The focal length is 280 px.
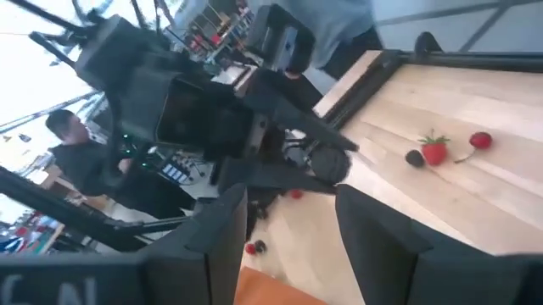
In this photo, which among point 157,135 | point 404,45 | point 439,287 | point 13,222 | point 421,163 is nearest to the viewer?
point 439,287

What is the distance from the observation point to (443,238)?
6.4cm

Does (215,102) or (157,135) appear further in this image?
(215,102)

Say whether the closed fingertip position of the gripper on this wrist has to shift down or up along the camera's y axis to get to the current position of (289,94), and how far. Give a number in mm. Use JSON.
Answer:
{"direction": "up", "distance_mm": 58}

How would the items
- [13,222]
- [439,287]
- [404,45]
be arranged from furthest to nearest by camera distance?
[13,222], [404,45], [439,287]

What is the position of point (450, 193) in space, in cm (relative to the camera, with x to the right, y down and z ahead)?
(23.5, 5.5, 36.0)

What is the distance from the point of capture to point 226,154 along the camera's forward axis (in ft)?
0.67

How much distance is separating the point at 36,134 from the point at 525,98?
4400mm

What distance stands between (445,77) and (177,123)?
0.51 meters

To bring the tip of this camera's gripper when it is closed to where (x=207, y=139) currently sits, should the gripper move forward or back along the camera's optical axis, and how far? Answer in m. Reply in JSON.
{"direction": "forward", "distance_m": 0.091}

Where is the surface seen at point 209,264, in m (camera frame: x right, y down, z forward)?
(-0.013, 0.023, 0.056)

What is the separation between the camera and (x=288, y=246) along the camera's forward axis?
1.722 ft

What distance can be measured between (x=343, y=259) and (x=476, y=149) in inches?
9.52

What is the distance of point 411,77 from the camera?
1.872ft

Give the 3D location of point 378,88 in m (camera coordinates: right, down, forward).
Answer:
(0.245, -0.145, 0.630)

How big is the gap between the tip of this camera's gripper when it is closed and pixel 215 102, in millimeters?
121

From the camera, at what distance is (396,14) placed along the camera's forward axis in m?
2.69

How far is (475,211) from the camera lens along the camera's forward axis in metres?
0.33

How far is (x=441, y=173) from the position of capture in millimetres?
387

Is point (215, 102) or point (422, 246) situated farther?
point (215, 102)

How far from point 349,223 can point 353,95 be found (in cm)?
61.2

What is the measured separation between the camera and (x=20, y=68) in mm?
3197

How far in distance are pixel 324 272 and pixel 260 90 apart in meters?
0.34

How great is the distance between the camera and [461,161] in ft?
1.23

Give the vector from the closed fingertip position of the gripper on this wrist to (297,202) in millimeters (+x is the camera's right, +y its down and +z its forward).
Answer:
(44, 89, 482)

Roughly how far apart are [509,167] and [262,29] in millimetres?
335

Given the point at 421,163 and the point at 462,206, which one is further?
the point at 421,163
